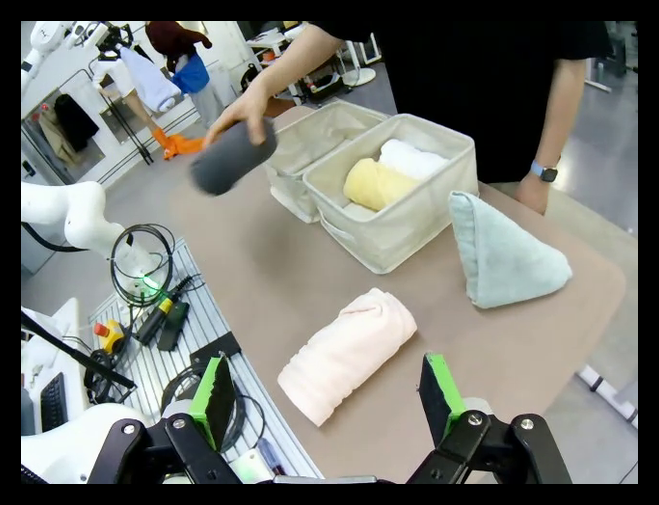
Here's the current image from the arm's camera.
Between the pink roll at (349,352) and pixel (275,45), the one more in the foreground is the pink roll at (349,352).
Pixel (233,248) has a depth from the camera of 32in.
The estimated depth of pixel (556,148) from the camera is 23in.
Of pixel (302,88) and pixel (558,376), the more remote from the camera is pixel (302,88).
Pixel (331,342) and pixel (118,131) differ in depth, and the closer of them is pixel (331,342).
